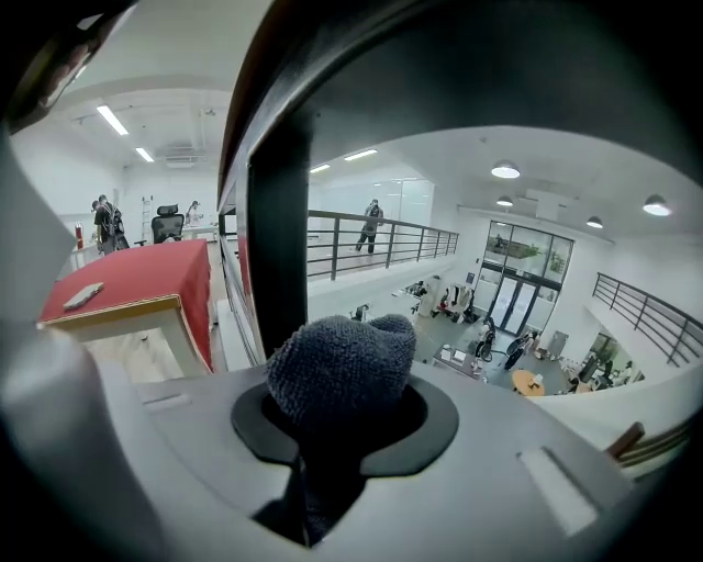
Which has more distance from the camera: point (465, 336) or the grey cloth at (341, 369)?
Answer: Point (465, 336)
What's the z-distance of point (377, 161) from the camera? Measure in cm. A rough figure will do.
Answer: Approximately 443 centimetres
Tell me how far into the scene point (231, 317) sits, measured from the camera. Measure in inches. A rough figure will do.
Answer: Approximately 44 inches
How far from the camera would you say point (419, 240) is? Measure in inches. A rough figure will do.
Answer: Approximately 143 inches
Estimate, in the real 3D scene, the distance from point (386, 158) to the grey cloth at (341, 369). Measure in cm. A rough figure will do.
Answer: Approximately 542 centimetres
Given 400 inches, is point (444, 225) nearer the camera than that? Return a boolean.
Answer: True
